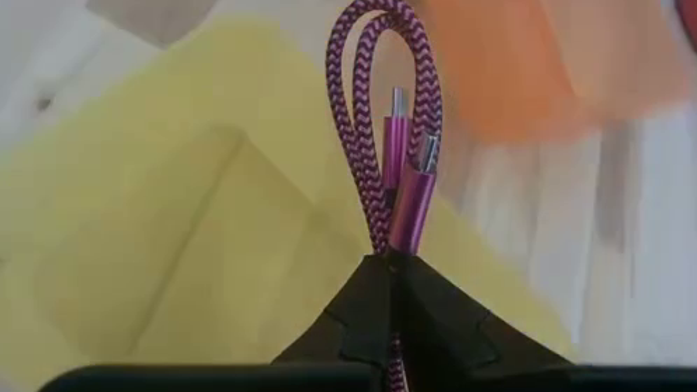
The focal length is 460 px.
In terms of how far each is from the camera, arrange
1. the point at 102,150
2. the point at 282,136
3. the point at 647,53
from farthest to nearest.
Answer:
the point at 647,53 → the point at 282,136 → the point at 102,150

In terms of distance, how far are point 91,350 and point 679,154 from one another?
0.419m

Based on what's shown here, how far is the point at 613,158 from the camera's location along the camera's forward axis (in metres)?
0.325

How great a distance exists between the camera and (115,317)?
177 millimetres

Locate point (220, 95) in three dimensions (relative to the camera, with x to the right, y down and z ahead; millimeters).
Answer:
(-62, -49, 220)

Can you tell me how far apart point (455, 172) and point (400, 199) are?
0.168 meters

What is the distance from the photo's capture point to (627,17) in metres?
0.387

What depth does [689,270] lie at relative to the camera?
0.323m

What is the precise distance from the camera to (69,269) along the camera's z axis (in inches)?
6.89

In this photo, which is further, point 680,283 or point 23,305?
point 680,283

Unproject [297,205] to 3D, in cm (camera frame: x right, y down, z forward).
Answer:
(-2.5, 0.4, 22.0)

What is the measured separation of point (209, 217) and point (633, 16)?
0.402m

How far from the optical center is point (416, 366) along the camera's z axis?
0.082m

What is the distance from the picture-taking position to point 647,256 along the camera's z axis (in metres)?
0.309

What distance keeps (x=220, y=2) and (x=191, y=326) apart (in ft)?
0.530

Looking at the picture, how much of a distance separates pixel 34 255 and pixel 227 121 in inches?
3.80

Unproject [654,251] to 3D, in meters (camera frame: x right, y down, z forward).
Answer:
(0.213, 0.039, 0.314)

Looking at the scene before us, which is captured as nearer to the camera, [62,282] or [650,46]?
[62,282]

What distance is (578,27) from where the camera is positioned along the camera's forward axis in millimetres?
351

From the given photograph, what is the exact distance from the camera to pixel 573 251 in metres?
0.283

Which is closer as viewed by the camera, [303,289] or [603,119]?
[303,289]

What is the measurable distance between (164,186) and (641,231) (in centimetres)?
30.9

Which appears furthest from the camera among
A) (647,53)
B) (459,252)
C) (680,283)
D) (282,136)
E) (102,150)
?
(647,53)
